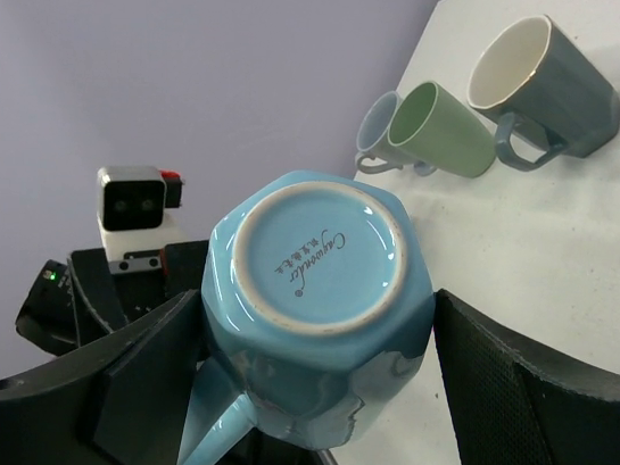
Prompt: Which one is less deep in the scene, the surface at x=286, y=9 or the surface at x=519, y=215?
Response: surface at x=519, y=215

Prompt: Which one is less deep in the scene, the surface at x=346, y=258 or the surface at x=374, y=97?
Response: surface at x=346, y=258

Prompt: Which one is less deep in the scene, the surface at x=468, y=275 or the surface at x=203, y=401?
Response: surface at x=203, y=401

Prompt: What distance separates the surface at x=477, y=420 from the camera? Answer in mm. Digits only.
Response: 103

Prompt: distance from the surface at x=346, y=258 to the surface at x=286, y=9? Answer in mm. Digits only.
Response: 750

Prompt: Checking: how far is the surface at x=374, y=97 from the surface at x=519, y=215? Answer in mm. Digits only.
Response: 478

